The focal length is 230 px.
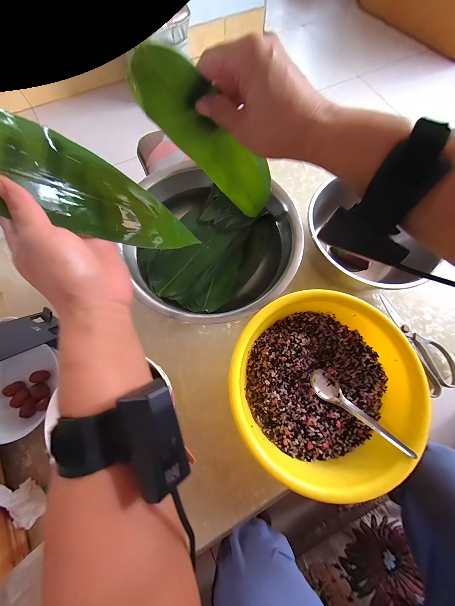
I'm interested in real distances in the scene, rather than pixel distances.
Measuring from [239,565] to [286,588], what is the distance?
0.212 feet

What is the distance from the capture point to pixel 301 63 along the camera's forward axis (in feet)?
5.273

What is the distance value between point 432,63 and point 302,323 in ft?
7.284

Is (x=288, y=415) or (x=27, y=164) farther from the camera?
(x=288, y=415)

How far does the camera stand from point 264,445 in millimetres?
319

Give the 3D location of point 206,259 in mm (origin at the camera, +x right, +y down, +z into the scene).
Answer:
(-41, -85, 445)

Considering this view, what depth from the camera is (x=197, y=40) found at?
1.320 meters

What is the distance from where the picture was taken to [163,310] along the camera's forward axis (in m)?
0.353

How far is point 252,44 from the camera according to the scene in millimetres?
157

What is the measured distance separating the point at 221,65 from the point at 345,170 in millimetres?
125

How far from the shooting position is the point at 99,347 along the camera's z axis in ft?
0.530

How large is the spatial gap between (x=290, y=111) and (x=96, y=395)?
0.812ft

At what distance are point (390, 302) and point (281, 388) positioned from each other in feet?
0.962

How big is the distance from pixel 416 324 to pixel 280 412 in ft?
1.123

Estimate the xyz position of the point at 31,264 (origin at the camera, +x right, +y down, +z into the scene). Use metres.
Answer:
(-0.130, -0.026, 0.149)

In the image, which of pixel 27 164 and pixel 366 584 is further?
pixel 366 584

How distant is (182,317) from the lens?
0.351m

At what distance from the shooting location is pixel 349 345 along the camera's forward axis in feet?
1.311

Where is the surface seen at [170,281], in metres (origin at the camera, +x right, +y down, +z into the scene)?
(-0.107, -0.041, 0.421)

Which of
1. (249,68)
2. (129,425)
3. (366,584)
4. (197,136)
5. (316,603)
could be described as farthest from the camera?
(366,584)

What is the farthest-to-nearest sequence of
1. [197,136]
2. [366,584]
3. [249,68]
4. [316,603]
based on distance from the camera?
[366,584]
[316,603]
[197,136]
[249,68]

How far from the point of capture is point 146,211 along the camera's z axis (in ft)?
0.939

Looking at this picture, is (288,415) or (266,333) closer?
(288,415)
